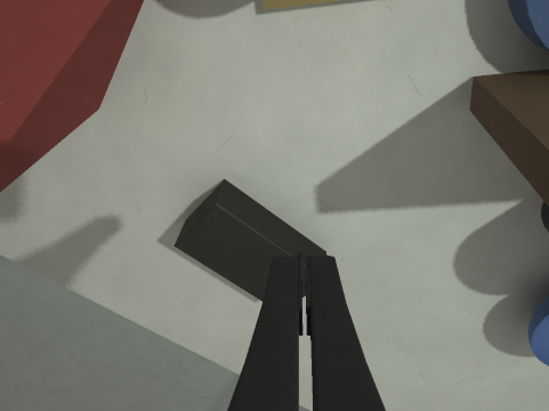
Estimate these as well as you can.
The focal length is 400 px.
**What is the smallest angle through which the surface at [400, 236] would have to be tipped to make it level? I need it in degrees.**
about 0 deg

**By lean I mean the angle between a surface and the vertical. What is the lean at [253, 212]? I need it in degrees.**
about 0 deg

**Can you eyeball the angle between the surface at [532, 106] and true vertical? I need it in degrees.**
about 0 deg

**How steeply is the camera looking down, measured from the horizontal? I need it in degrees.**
about 53 deg

